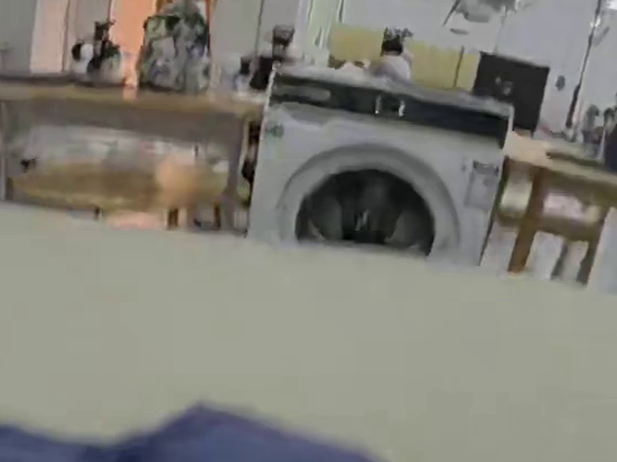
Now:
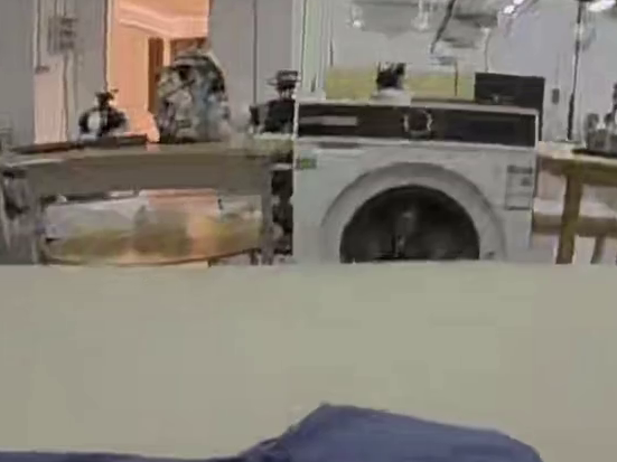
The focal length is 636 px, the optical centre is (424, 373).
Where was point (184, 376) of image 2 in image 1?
[93, 348]
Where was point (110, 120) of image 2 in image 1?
[103, 51]
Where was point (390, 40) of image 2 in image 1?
[405, 4]
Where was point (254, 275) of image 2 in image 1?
[191, 246]
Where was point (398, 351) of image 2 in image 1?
[304, 348]
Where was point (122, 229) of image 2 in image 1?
[91, 165]
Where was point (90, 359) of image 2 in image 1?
[13, 318]
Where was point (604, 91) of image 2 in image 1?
[609, 87]
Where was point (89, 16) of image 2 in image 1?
out of view
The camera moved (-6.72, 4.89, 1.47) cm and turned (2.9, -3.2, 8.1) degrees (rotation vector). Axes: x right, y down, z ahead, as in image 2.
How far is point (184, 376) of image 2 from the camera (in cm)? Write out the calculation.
In image 1: (93, 348)
Lens distortion: too large to triangulate
Depth by eye ≈ 61.0 cm
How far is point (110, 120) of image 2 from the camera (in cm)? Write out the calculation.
In image 1: (103, 51)
Lens distortion: too large to triangulate
Depth by eye ≈ 333.0 cm
